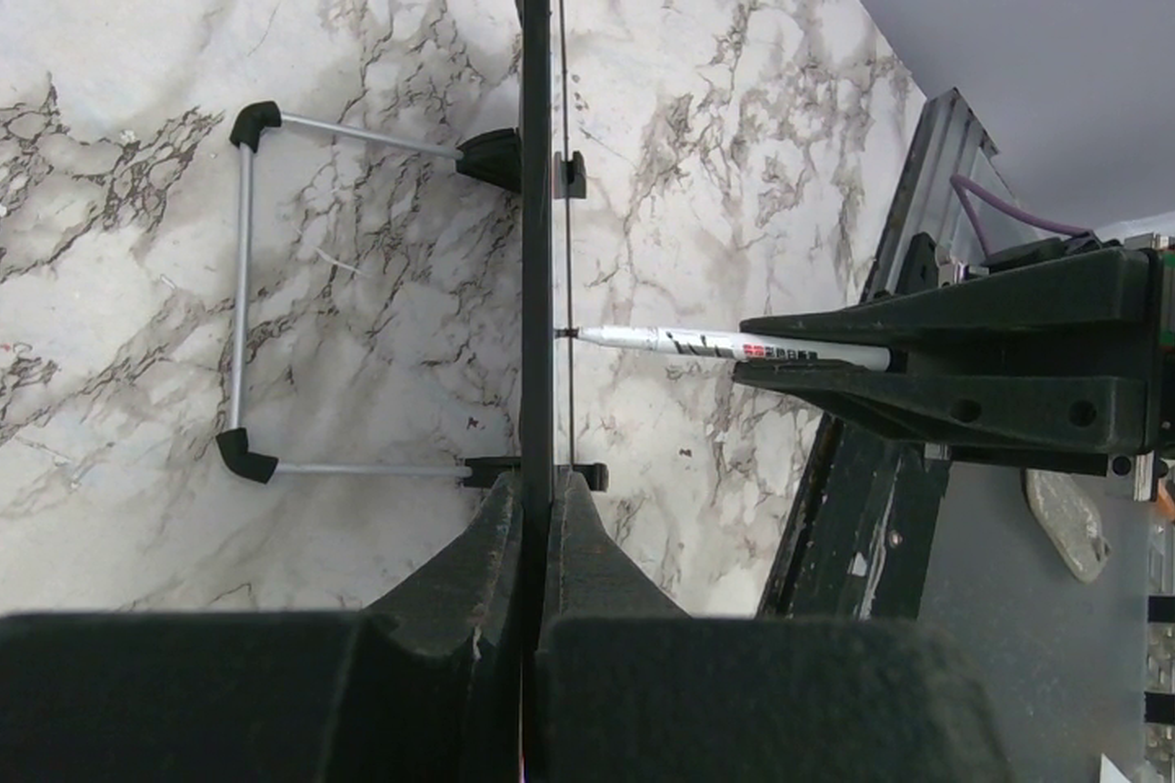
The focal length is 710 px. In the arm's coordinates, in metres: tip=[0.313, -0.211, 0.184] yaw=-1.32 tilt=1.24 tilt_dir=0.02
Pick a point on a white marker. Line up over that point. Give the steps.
White marker: at (736, 346)
Spot straight below the gripper: (326, 550)
Gap right in the image ≈ 0.110 m
Gap up in the image ≈ 0.070 m
Image right, in the arm's axes = (cos(yaw), sin(yaw)) = (cos(-1.32), sin(-1.32)) = (0.248, -0.969)
Image up, in the arm's axes = (-sin(yaw), cos(yaw)) = (0.969, 0.248)
Move = gap right * image right + gap up * image up = 0.110 * (0.248, -0.969) + 0.070 * (0.969, 0.248) = (0.095, -0.089) m
New position = tip + move = (0.313, -0.211) + (0.095, -0.089) = (0.408, -0.300) m
Distance to move = sqrt(0.095^2 + (-0.089)^2) = 0.130 m
Lined up already (within 0.02 m)? 0.130 >= 0.02, so no
